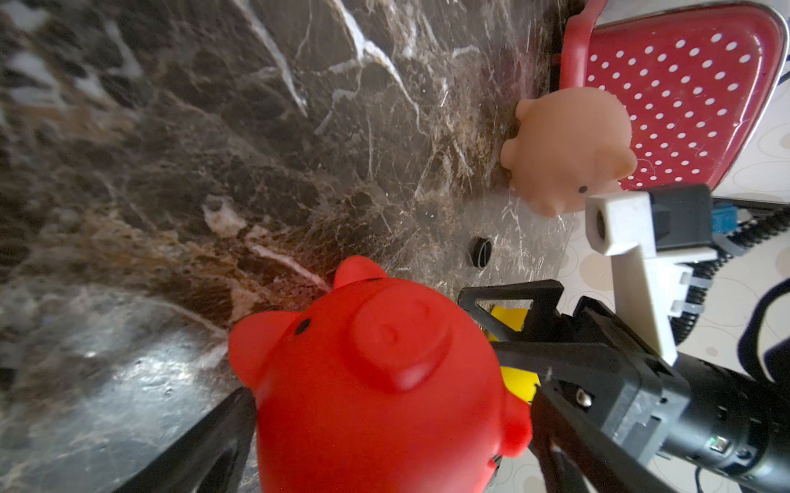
(1) To wedge a folded napkin into the gap between the pale pink piggy bank near <569, 156> and the red plastic piggy bank near <388, 408>, which side of the red plastic piggy bank near <388, 408> should it go against, from the camera's view: left or right?
Solution: right
(2) To slide the pale pink piggy bank near <569, 156> away from the red plastic piggy bank near <388, 408>, which way do I push it, right or left, from the camera's view?
Solution: right
(3) If pixels are streamed from the bottom row upward, does the red plastic piggy bank near <388, 408> arrive after the pale pink piggy bank near <569, 156>?
Solution: no
